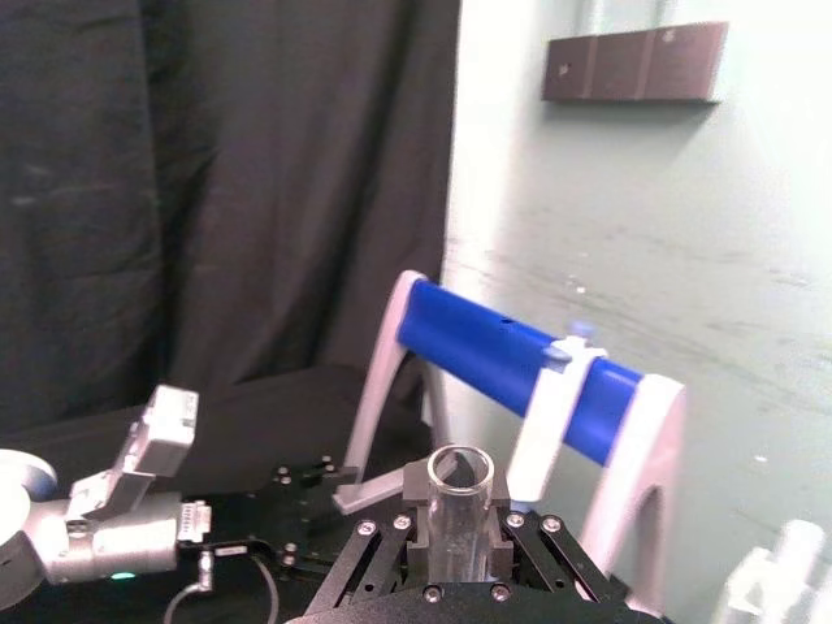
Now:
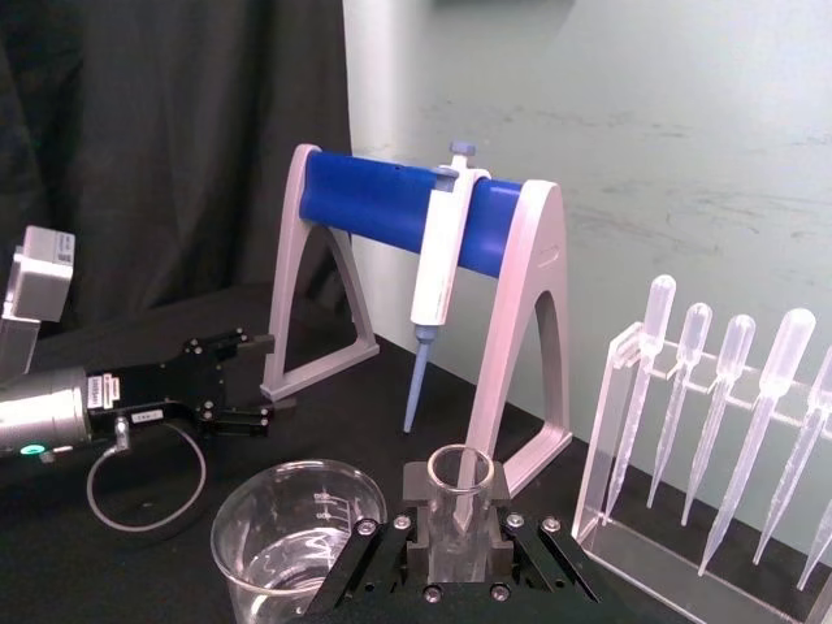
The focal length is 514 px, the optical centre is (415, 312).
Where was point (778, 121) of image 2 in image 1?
out of view
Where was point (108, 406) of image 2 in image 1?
[197, 539]
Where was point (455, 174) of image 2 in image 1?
[570, 359]
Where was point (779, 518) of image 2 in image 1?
out of view
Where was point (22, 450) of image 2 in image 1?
[114, 576]
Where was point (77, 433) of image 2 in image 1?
[165, 564]
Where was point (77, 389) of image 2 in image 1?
[172, 520]
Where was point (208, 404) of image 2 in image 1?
[290, 547]
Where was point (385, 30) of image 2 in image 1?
[491, 133]
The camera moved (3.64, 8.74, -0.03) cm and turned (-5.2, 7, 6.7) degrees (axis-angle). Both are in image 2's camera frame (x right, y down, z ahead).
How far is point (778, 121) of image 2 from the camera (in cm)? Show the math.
Same point in image 1: out of view, so can't triangulate
Depth by eye ~ 56.7 cm
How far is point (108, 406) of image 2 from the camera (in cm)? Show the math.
Same point in image 1: (197, 539)
Lens distortion: small
Corrected for the turn = (197, 539) rotated by (5.2, -7, -6.7) degrees = (155, 524)
Parallax in y = 524 - 406 = 118 px
Pixels from centre = 524 - 312 = 212 px
Depth = (focal length * move down - pixels from centre * move ahead) / parallax = (514 * 8.74 - 212 * (-0.03)) / 118 = (4492.36 - (-6.36)) / 118 = 4498.72 / 118 = 38.1 cm
